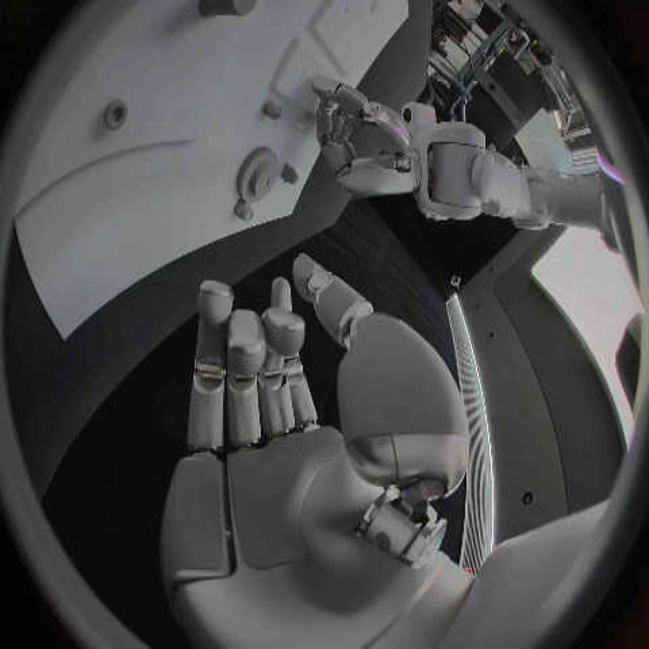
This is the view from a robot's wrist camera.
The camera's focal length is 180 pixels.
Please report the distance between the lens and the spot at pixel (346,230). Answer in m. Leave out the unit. 1.47
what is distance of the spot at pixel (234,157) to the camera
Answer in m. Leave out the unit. 0.15
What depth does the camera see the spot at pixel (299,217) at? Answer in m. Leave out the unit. 0.43
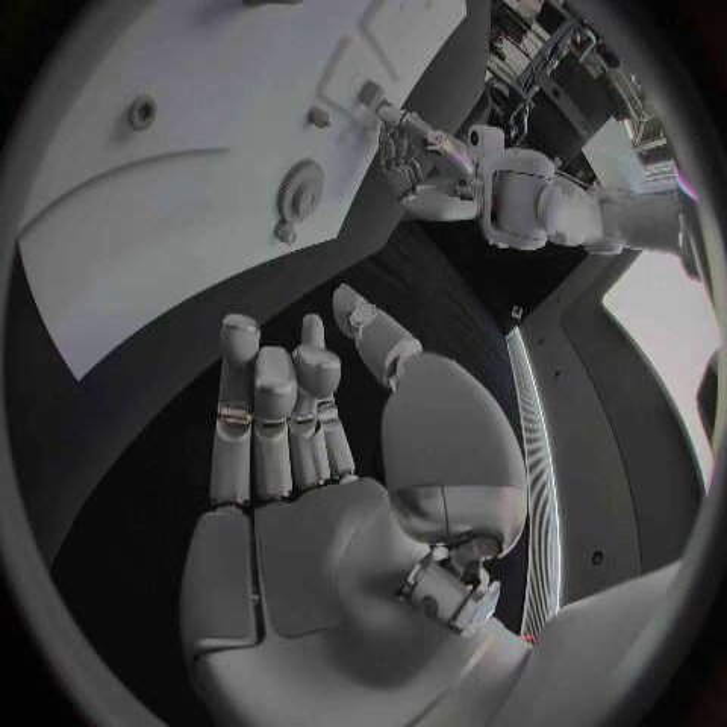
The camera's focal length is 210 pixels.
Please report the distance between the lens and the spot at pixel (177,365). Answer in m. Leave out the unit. 0.19
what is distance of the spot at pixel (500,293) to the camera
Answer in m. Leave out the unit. 1.76
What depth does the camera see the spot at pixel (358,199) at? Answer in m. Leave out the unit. 0.35
